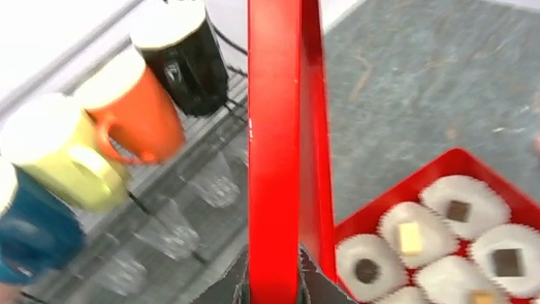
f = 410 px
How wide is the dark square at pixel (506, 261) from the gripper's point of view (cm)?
roughly 2.7cm
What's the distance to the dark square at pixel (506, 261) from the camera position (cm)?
Roughly 41.4cm from the viewpoint.
